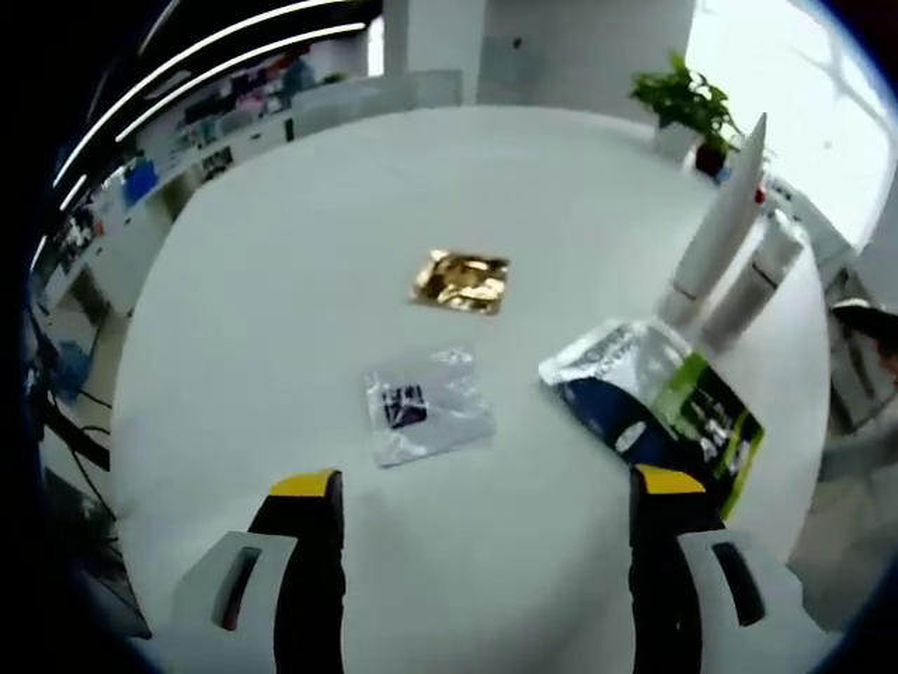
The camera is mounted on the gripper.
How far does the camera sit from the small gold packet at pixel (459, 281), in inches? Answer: 8.6 inches
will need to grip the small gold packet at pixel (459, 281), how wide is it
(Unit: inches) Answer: 2.6 inches
